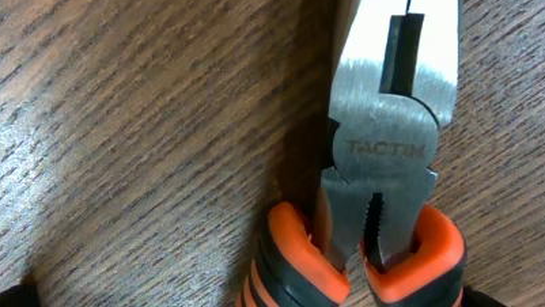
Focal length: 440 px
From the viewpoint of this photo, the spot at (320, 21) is 3 in away.
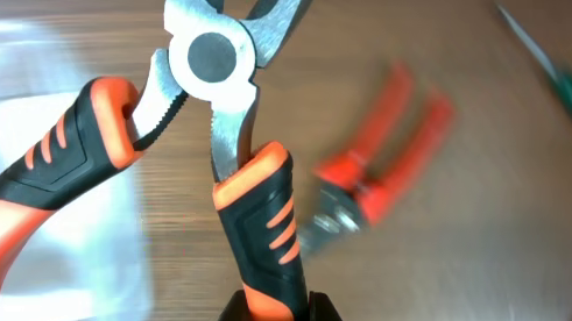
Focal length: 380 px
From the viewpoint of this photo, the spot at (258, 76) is 10 in away.
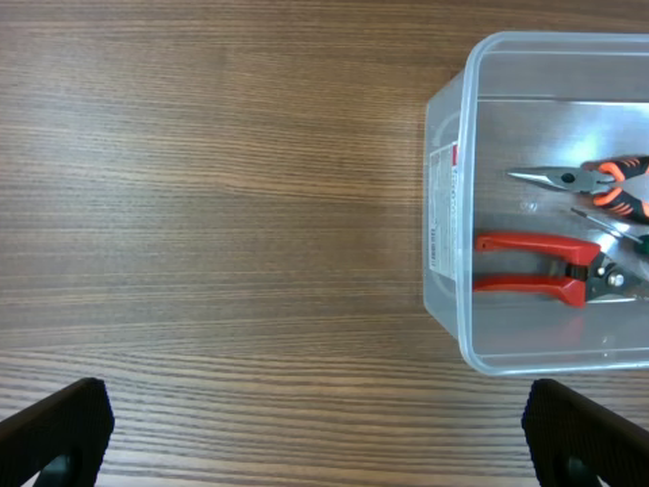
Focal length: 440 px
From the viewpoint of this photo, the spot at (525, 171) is 13 in away.
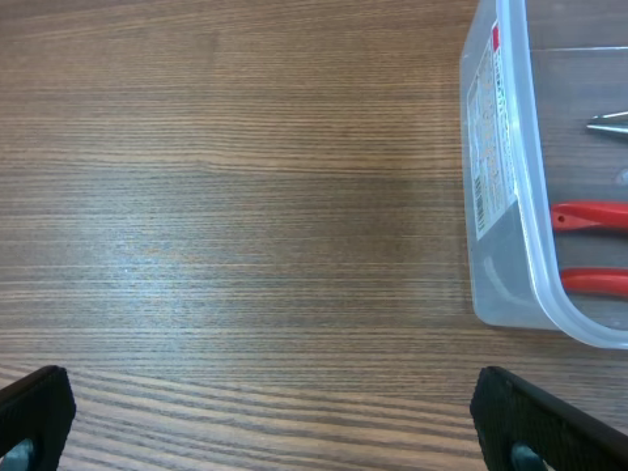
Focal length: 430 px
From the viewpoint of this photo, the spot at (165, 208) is 10 in away.
